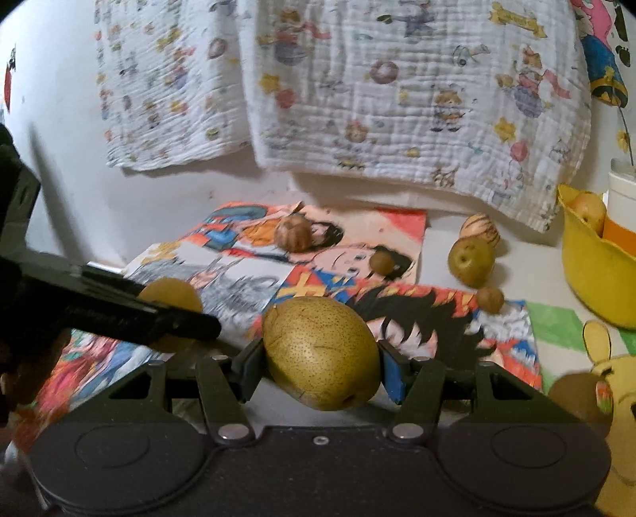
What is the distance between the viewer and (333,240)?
0.41 m

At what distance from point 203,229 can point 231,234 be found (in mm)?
59

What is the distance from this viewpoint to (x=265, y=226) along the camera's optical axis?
1.507 feet

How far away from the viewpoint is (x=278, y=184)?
48.7 cm

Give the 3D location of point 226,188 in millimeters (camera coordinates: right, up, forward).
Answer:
(-184, 164, 533)

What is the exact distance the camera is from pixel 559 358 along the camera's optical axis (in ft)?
0.64

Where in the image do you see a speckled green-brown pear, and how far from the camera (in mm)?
(320, 352), 112 mm

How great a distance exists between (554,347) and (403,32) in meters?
0.38

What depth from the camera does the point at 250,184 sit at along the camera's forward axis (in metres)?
0.51

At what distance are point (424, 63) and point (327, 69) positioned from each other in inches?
4.88

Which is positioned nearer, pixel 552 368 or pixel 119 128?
pixel 552 368

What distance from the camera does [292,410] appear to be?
0.20m

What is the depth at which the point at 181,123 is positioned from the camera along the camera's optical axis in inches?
18.56

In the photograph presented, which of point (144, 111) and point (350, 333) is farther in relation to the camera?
point (144, 111)

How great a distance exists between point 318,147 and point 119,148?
554mm

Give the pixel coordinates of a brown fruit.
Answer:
(576, 398)

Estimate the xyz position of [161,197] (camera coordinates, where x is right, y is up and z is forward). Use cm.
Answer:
(-38.2, 18.3, 62.0)

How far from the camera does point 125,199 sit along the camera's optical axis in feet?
2.26

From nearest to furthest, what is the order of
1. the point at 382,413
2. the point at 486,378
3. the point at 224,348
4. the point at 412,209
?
1. the point at 486,378
2. the point at 382,413
3. the point at 224,348
4. the point at 412,209
